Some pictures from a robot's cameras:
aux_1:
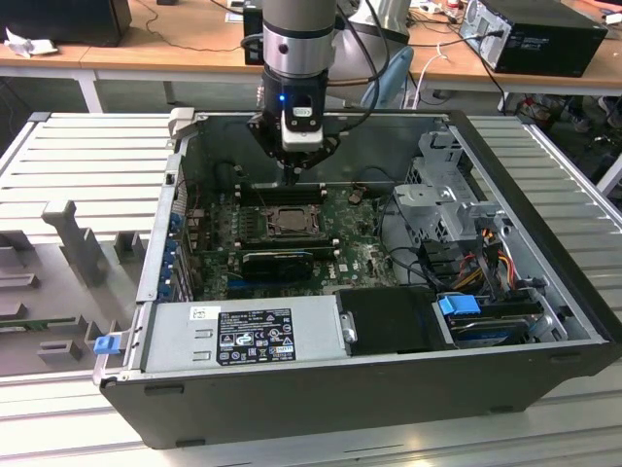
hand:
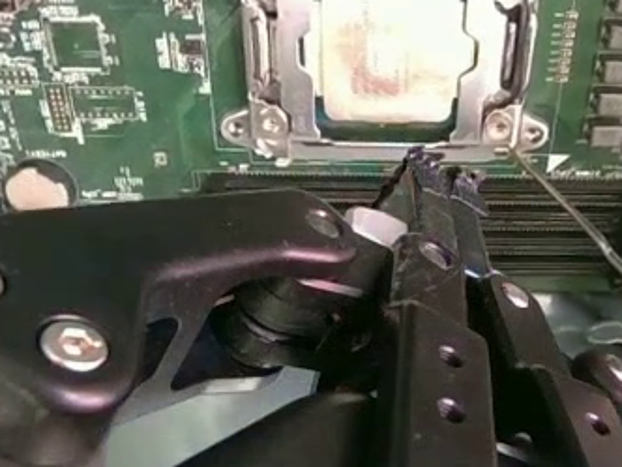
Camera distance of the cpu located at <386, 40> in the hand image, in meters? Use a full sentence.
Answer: The z-distance from the camera to the cpu located at <386, 40> in the hand image is 0.210 m.
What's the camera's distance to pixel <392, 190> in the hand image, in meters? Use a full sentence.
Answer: Pixel <392, 190> in the hand image is at a depth of 0.153 m.
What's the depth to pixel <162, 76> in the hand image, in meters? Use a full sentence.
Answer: In camera coordinates, pixel <162, 76> in the hand image has a depth of 0.230 m.
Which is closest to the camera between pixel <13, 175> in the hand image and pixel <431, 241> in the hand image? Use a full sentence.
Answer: Of pixel <13, 175> in the hand image and pixel <431, 241> in the hand image, the one in front from the camera's view is pixel <431, 241> in the hand image.
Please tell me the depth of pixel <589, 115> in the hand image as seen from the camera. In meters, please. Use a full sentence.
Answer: Along the camera's viewing axis, pixel <589, 115> in the hand image is 0.225 m out.
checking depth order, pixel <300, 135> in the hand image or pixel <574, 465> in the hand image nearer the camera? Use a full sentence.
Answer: Pixel <300, 135> in the hand image and pixel <574, 465> in the hand image differ in depth, and the closer of them is pixel <574, 465> in the hand image.
